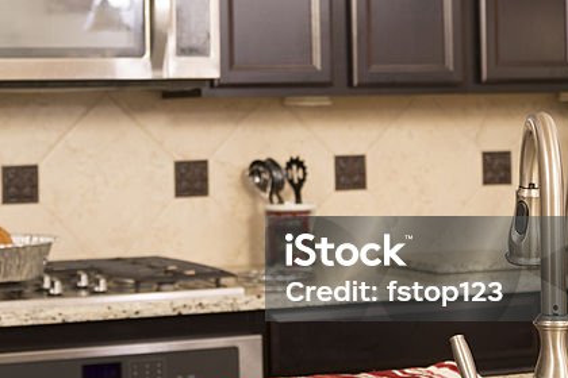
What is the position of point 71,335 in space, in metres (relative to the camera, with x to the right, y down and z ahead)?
(-0.47, 0.32, 3.10)

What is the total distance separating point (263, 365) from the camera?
3.31 metres

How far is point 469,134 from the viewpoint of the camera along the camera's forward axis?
4.31 metres

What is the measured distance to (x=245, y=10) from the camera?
3578mm

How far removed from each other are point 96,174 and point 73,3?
2.07 ft

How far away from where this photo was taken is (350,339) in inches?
134

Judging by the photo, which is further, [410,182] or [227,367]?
[410,182]

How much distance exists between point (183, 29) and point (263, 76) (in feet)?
0.88

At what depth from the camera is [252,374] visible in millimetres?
3272

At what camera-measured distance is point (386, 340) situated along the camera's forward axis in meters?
3.46

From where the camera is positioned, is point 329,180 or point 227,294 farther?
point 329,180

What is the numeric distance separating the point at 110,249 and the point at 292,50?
0.75m

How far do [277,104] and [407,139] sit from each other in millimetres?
436

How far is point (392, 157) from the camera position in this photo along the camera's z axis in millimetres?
4197

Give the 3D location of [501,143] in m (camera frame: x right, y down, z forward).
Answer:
(0.65, -0.14, 4.36)

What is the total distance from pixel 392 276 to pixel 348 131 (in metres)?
0.56

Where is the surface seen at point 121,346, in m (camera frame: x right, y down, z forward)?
(-0.36, 0.35, 3.13)

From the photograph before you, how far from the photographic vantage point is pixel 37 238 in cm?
332

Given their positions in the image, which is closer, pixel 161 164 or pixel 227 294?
pixel 227 294

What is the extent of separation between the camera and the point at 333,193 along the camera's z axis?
4112 mm

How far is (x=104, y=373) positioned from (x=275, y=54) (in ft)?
3.20
